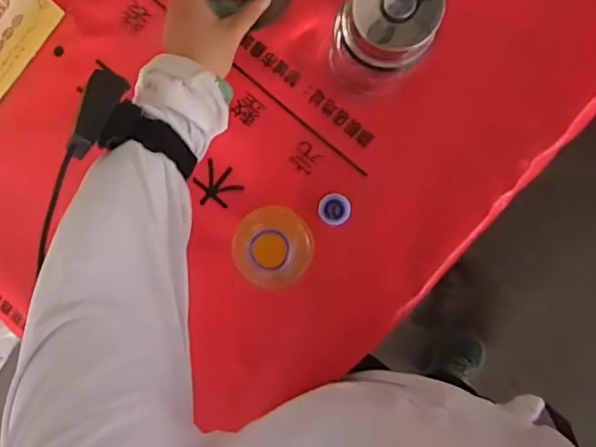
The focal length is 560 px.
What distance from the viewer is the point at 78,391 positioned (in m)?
0.289

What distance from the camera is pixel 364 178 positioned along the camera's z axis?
0.601 meters

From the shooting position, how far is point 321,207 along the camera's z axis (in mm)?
593

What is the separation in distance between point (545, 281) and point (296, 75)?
1280mm

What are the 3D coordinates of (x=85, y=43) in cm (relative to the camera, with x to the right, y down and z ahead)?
(-23.4, -19.9, 59.3)

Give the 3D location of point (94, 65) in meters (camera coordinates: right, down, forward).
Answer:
(-0.225, -0.174, 0.596)

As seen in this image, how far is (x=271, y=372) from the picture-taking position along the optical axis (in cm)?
58.1

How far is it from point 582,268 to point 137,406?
5.037 ft

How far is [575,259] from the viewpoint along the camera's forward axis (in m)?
1.602

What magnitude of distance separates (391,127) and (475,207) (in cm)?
11.5

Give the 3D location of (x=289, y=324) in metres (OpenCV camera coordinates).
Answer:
(-0.011, 0.105, 0.593)

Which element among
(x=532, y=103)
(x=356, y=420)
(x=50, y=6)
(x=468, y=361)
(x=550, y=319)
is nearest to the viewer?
(x=356, y=420)

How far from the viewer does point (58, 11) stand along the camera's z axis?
580 mm

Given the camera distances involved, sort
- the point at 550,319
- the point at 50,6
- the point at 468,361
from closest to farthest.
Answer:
1. the point at 50,6
2. the point at 468,361
3. the point at 550,319

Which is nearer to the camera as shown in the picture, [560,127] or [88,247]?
[88,247]

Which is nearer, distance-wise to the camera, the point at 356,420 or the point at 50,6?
the point at 356,420

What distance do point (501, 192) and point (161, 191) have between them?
349 mm

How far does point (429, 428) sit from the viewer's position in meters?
0.369

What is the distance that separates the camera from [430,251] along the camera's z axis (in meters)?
0.598

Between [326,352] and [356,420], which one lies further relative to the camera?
[326,352]

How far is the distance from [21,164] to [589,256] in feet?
4.758

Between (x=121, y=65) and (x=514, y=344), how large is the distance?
4.636 ft

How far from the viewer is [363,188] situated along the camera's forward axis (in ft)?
1.971
